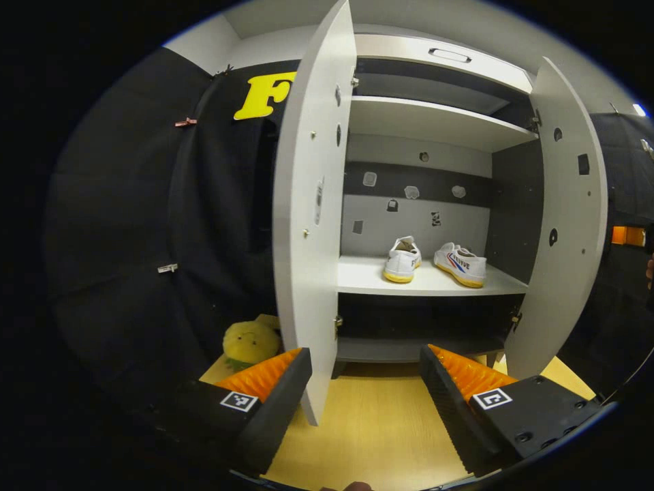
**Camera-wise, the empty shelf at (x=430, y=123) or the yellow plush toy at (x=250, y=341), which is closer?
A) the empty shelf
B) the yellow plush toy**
A

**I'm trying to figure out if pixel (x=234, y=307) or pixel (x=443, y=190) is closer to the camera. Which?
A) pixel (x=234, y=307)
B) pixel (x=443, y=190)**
B

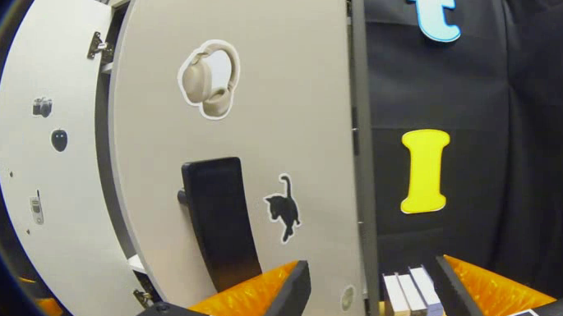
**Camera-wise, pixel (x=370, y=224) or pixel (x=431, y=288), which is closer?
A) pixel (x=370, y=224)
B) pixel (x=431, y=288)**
A

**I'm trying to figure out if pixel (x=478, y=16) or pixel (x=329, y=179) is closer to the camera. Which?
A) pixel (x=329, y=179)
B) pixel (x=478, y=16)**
A

